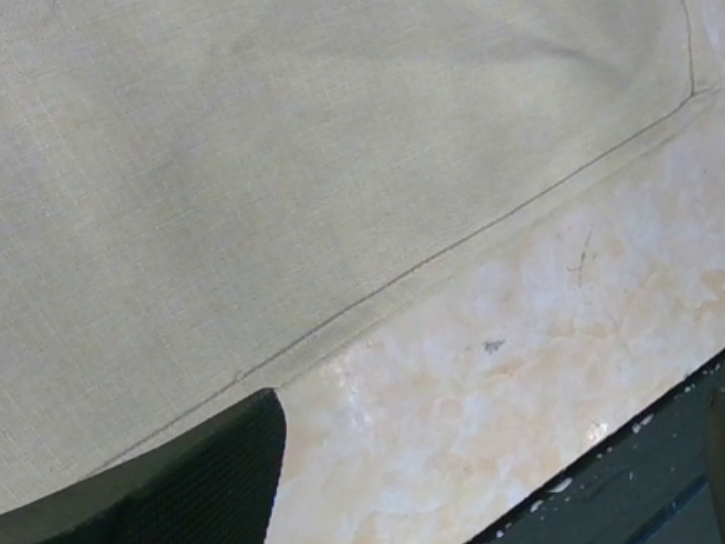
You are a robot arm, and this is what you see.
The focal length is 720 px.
<question>Which one is less deep in the scene, the point at (490, 451) or the point at (49, 346)?
A) the point at (49, 346) B) the point at (490, 451)</question>
<answer>A</answer>
<question>What depth would a depth sensor at the camera report for the point at (637, 494)?
A) 37 centimeters B) 78 centimeters</question>
<answer>A</answer>
<question>How far is the point at (295, 117) away from the point at (490, 451)?
A) 17 centimeters B) 12 centimeters</question>
<answer>A</answer>
<question>What's farther from the viewpoint: the point at (295, 117) or the point at (510, 331)?
A) the point at (510, 331) B) the point at (295, 117)</question>
<answer>A</answer>
<question>Next: depth of the point at (550, 244) minus depth of the point at (52, 161).
A) 9 centimeters B) 20 centimeters</question>
<answer>A</answer>
<question>Please estimate how far the point at (510, 331) lies from the point at (52, 161).
A) 19 centimeters B) 37 centimeters C) 71 centimeters</question>
<answer>A</answer>
